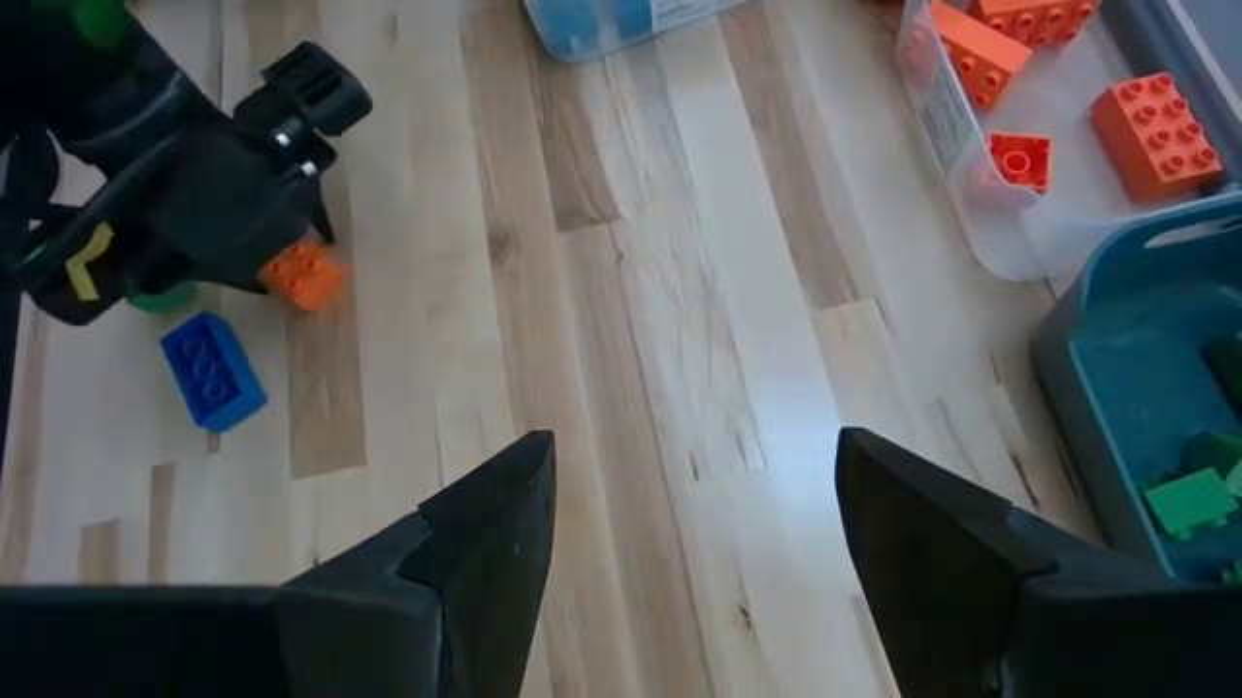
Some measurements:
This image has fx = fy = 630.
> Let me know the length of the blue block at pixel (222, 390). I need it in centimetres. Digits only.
6.7
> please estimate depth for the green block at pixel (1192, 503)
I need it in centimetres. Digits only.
27.2
